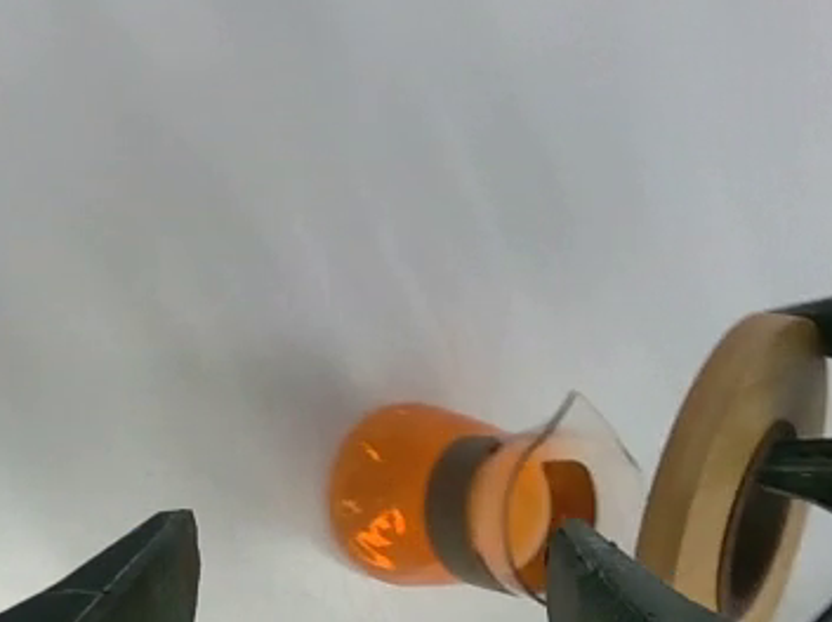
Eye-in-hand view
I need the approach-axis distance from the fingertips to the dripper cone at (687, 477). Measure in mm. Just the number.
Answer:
53
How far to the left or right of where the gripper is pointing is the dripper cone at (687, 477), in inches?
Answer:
3.0 right
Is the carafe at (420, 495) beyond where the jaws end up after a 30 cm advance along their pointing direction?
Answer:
no
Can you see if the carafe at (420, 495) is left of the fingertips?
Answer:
no
